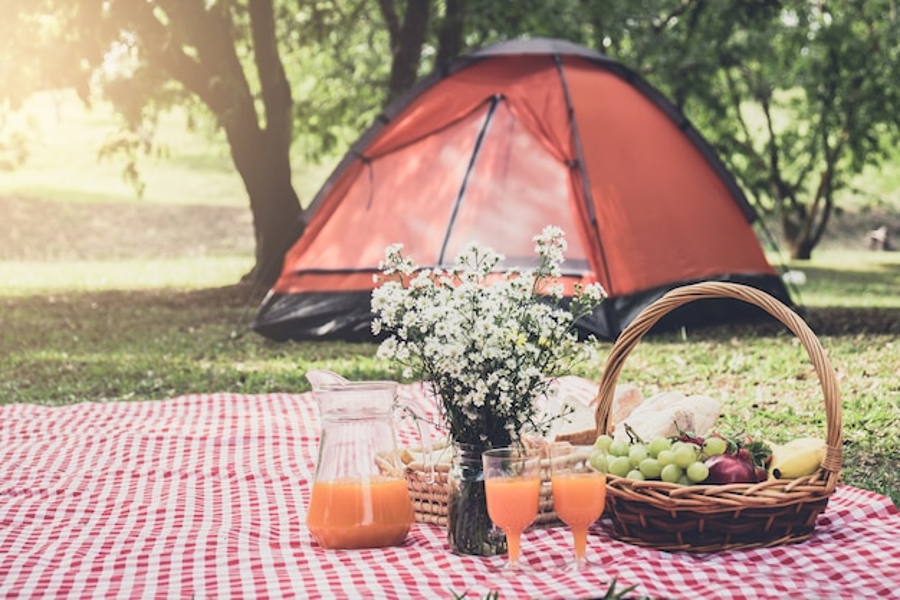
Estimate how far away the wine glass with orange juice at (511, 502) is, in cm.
282.0
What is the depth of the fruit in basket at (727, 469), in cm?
308.6
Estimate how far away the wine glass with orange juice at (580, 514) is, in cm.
287.7
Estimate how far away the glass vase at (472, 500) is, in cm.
300.2
